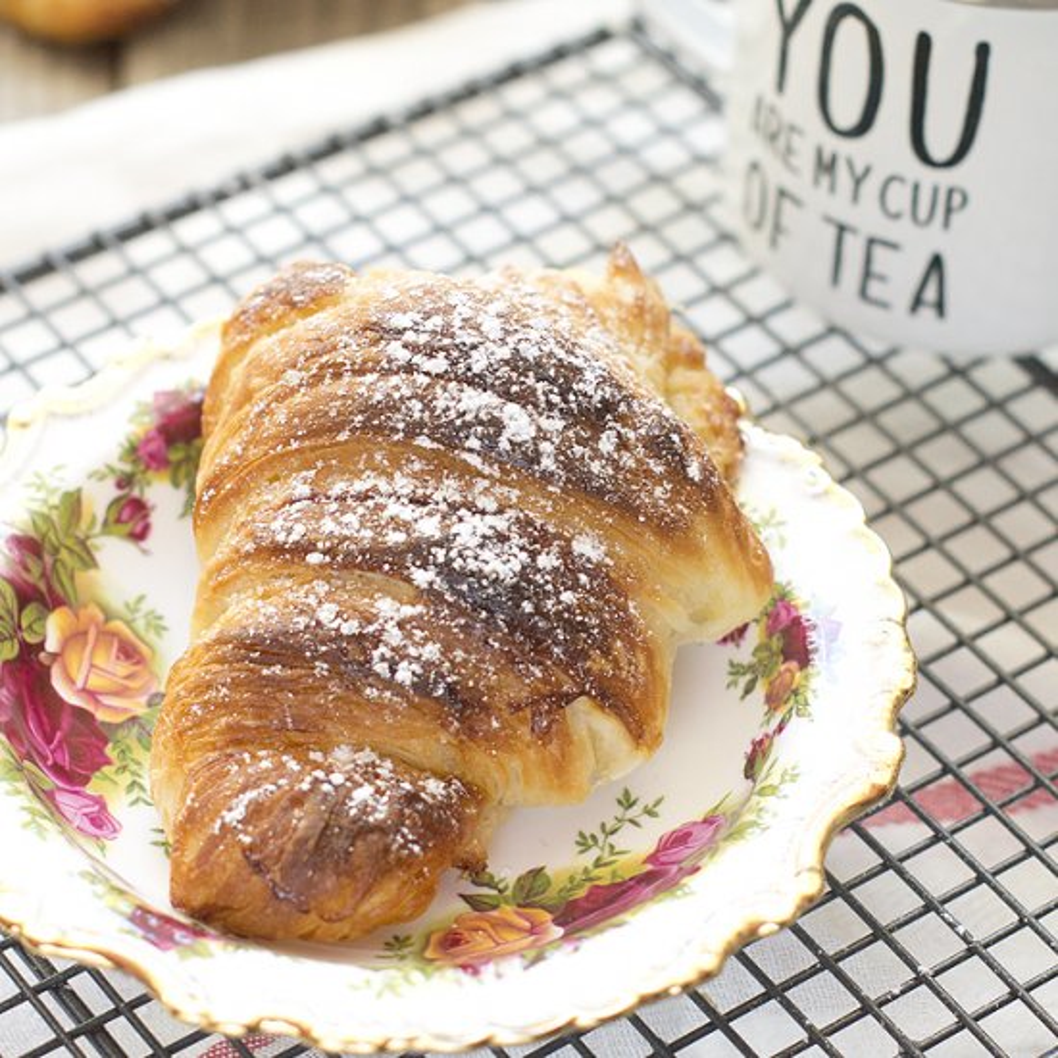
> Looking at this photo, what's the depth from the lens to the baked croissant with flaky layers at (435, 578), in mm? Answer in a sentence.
The camera is separated from the baked croissant with flaky layers at (435, 578) by 438 mm.
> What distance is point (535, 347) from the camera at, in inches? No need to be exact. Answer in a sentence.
From the lens, point (535, 347) is about 18 in away.
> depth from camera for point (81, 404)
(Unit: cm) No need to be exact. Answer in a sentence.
Point (81, 404) has a depth from the camera of 51 cm.
